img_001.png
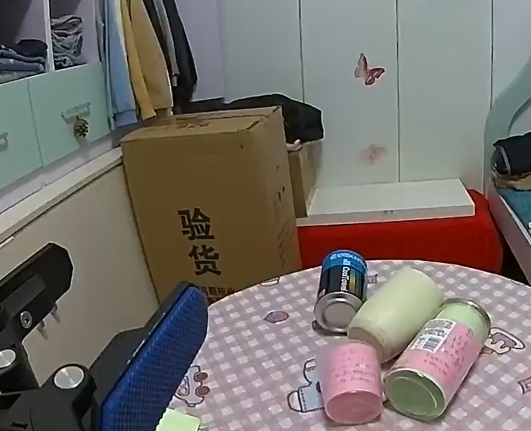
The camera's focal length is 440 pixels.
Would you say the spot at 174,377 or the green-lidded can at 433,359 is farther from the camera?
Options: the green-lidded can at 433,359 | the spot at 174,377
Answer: the green-lidded can at 433,359
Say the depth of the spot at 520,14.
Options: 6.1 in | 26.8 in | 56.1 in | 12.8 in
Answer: 56.1 in
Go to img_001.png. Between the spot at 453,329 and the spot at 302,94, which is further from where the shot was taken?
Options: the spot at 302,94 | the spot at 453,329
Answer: the spot at 302,94
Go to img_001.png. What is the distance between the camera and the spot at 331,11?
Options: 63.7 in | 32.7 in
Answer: 63.7 in
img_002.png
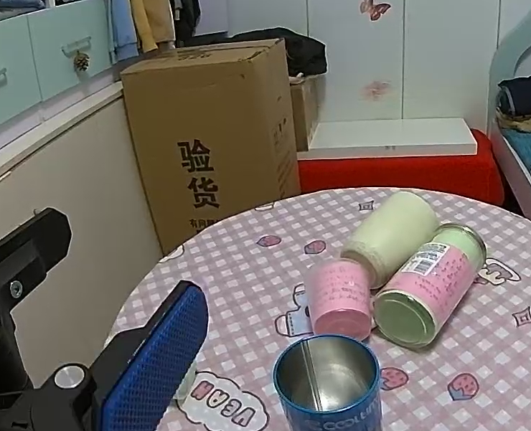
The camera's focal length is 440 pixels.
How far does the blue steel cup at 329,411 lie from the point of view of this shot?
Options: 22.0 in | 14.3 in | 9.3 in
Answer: 9.3 in
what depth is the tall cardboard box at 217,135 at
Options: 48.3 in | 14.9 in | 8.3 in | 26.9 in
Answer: 48.3 in
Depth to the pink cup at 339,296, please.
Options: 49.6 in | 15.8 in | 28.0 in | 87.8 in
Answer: 15.8 in
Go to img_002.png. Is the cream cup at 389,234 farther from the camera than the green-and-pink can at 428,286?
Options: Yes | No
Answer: Yes
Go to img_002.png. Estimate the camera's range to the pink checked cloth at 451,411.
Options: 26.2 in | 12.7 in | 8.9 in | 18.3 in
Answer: 12.7 in
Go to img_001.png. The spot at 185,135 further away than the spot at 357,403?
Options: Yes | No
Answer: Yes
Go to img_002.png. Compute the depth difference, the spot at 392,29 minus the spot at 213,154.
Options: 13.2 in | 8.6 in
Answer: 13.2 in
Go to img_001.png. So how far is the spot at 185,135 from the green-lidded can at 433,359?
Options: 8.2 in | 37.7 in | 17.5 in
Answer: 37.7 in
